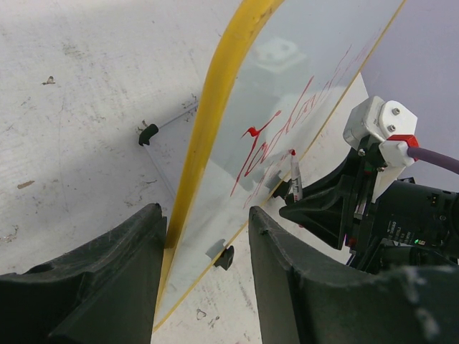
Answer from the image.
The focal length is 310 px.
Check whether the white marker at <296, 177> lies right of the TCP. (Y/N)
Y.
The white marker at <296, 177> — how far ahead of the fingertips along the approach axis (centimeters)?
Approx. 14.2 centimeters.
